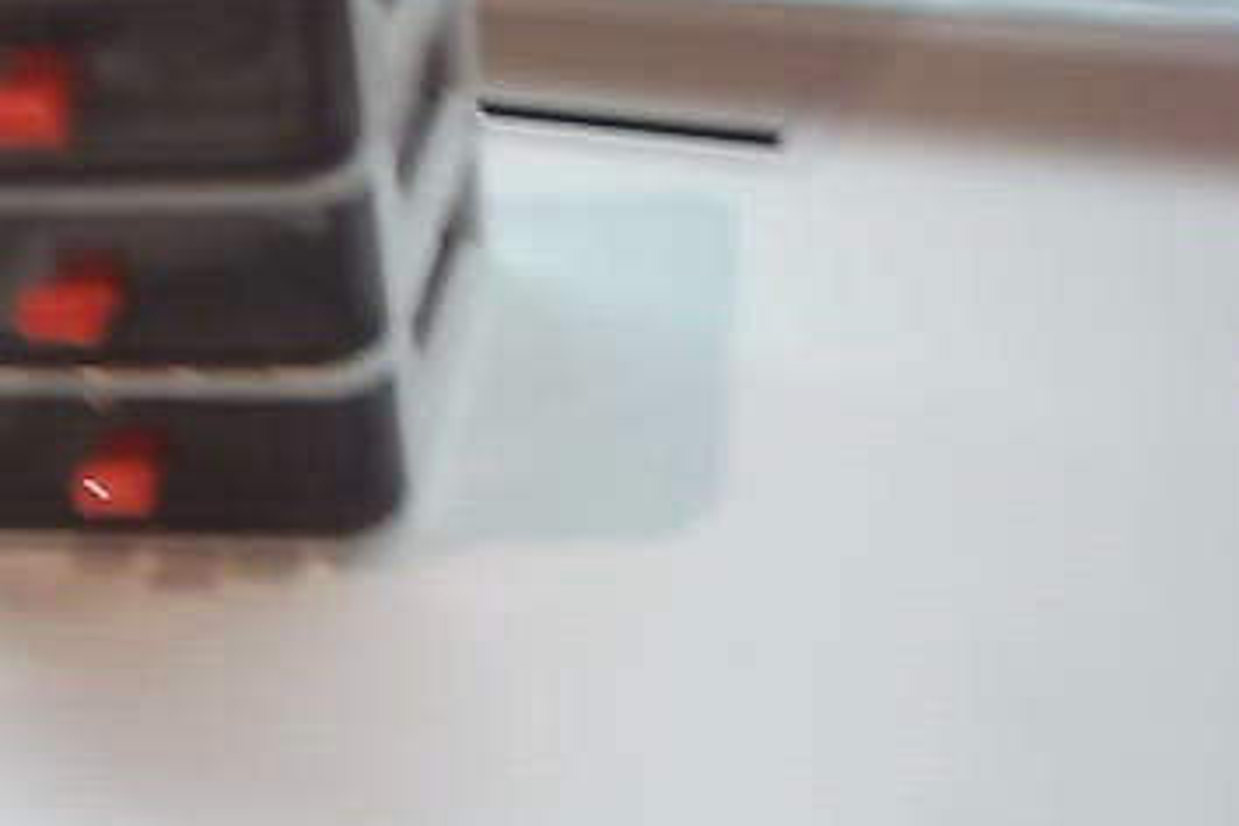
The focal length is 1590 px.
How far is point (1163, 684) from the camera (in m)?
0.331
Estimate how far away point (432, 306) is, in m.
0.414
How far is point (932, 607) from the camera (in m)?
0.357
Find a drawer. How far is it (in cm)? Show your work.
Position in the image: (117, 159)
Edges: (51, 0), (59, 175)
Span in pixels = sqrt((59 - 51)^2 + (175 - 0)^2) = 175 px
Actual span ≈ 3.7 cm
Depth = focal length * actual span / span in pixels = 1590 * 3.7 / 175 = 33.6 cm
